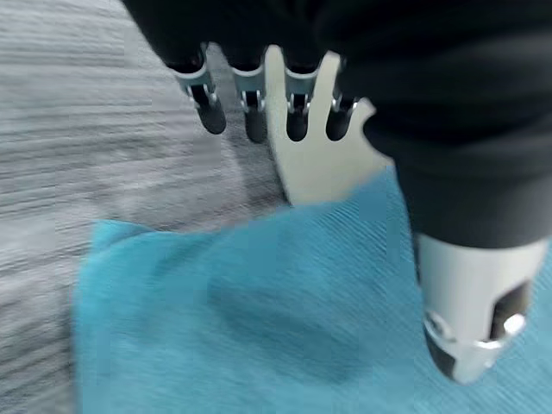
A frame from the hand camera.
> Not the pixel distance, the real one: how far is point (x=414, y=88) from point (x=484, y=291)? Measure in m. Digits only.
0.050
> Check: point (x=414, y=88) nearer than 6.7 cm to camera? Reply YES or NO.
YES.
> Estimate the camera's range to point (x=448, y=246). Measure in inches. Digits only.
2.5
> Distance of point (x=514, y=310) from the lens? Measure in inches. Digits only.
2.6
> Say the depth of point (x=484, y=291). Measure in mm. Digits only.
64
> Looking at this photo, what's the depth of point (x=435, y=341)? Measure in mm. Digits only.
81
